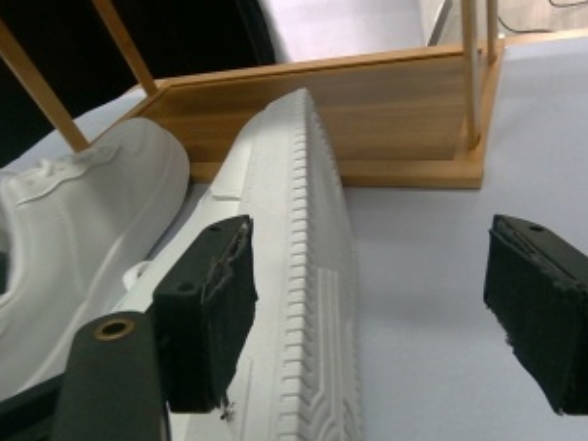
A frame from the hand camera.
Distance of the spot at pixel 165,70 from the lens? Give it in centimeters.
About 161.6 cm
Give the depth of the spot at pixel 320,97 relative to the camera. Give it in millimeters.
About 449 mm
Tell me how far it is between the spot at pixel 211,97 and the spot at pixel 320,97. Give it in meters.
About 0.163 m
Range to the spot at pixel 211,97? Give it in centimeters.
About 54.3 cm
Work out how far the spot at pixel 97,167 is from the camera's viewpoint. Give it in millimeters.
About 326 mm
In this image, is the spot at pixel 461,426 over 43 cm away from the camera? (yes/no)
No
